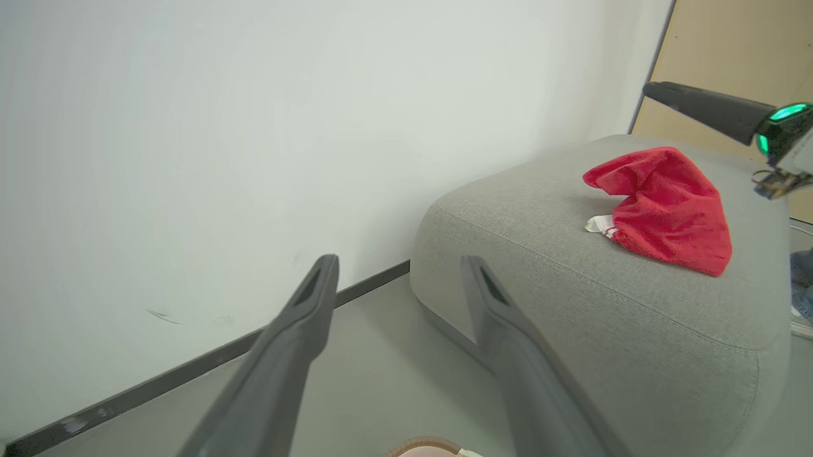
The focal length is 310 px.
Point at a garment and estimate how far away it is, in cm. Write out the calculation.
Pixel: (667, 210)
Edge pixels: (645, 256), (676, 149)
Size in pixels = sqrt((676 - 645)^2 + (256 - 149)^2) = 111 px
Real size: about 15.5 cm
Distance = focal length * real size / size in pixels = 310 * 15.5 / 111 = 43.3 cm
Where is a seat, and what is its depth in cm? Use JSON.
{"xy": [572, 286], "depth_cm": 44.9}
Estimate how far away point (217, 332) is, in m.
0.677
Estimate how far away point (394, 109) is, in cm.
72.1
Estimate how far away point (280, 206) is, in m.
0.652
